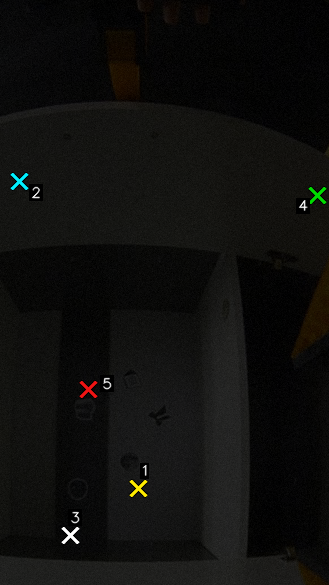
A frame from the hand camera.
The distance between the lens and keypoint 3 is 55 cm.
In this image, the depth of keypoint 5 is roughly 70 cm.
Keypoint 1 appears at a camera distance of 61 cm.
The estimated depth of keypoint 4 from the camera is 44 cm.
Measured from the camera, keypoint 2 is 42 cm away.
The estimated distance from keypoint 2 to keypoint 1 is 58 cm.
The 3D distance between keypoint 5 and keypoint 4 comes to 59 cm.
